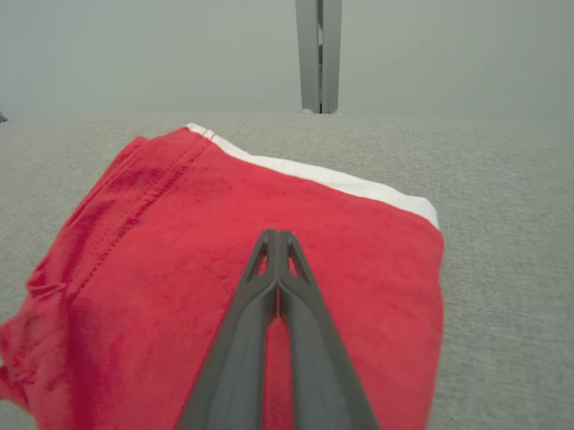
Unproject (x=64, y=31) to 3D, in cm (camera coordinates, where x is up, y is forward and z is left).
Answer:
(42.5, 62.8, 51.2)

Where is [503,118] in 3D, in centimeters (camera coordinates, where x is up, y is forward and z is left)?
(17.6, 55.6, -39.3)

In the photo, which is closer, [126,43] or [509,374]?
[509,374]

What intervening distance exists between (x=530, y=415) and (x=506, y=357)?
0.88 inches

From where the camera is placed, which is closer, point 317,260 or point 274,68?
point 317,260

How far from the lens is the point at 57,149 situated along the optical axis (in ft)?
1.034

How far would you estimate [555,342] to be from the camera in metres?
0.134

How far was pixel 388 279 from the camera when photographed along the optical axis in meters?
0.125

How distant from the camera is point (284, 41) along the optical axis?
1.809 feet

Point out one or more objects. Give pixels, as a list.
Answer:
- garment (171, 239)

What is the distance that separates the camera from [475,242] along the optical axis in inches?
6.95

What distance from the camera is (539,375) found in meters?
0.126

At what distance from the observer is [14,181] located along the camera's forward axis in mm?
270

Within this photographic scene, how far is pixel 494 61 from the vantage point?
49.9 centimetres

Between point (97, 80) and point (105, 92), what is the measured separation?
32mm

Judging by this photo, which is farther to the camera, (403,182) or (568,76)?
(568,76)

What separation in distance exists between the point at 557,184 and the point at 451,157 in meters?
0.069

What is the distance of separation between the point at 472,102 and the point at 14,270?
68.2 cm
